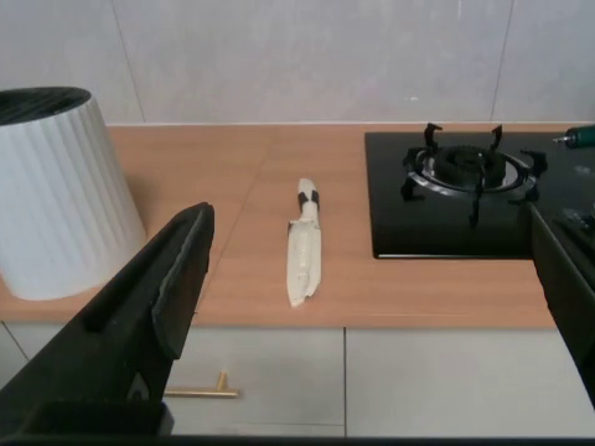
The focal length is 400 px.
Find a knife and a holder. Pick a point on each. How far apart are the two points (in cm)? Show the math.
Knife: at (303, 248), depth: about 51.4 cm
Holder: at (36, 191), depth: about 38.9 cm
Difference across the image: about 25.7 cm
Depth difference = 51.4 - 38.9 = 12.5 cm
Straight-line distance = sqrt(difference across the image^2 + depth difference^2) = sqrt(25.7^2 + 12.5^2) = 28.6 cm
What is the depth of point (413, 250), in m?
0.524
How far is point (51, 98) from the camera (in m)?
0.431
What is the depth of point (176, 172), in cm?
70.5
